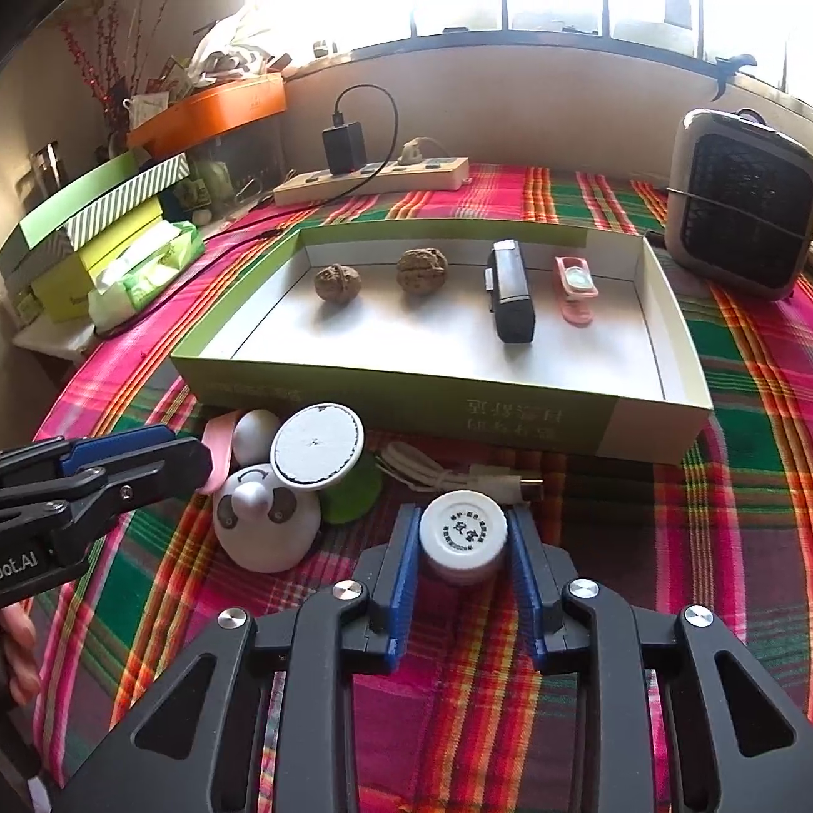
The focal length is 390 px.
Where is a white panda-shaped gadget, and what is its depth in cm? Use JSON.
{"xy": [266, 520], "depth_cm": 11.8}
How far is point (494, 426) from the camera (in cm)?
14.2
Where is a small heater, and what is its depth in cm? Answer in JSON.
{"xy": [745, 201], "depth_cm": 17.5}
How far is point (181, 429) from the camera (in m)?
0.172
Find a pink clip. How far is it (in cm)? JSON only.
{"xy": [577, 288], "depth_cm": 18.6}
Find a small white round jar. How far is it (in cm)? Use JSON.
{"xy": [463, 532], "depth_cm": 11.1}
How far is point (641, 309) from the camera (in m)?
0.207
